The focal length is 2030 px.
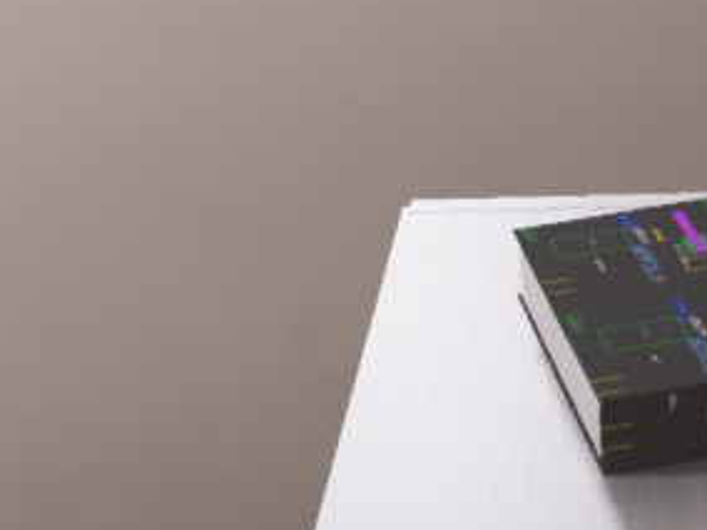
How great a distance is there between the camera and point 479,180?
4.675ft

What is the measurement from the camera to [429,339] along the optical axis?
33.40 inches

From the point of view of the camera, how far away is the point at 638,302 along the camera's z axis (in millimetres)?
793

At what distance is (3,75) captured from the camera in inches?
53.48

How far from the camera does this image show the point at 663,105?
4.628ft
